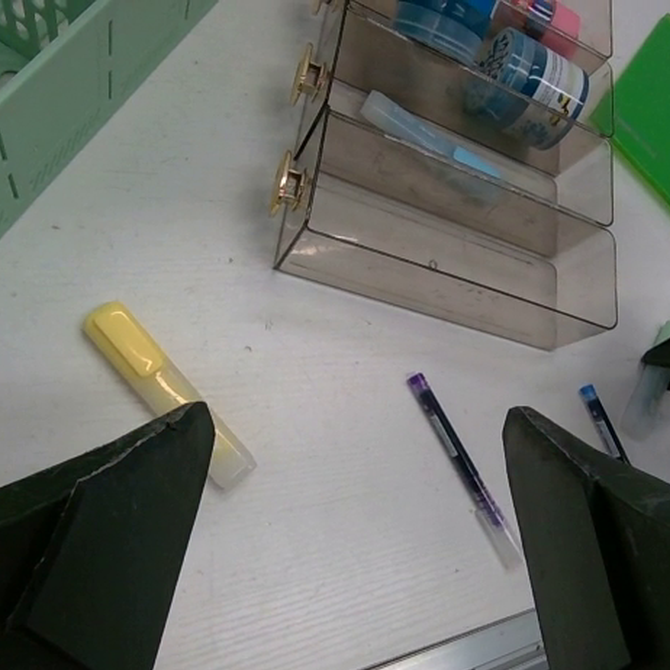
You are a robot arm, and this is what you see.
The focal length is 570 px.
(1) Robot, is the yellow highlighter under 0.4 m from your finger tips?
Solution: yes
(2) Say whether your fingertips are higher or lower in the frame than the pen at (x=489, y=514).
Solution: higher
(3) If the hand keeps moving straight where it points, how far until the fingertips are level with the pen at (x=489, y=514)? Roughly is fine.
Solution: about 0.07 m
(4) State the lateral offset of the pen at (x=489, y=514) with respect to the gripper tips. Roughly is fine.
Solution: right by 0.08 m
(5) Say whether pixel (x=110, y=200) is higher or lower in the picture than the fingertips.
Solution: higher
